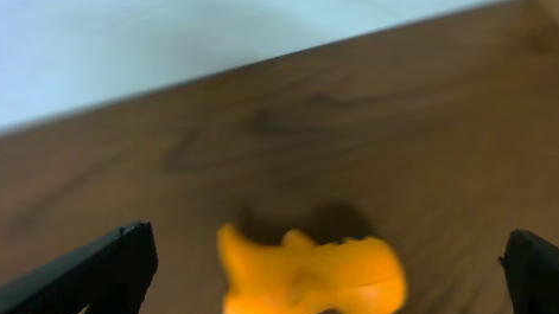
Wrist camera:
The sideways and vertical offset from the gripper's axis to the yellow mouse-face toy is 0.9 in to the left and 6.4 in down.
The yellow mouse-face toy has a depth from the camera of 11.5 in.
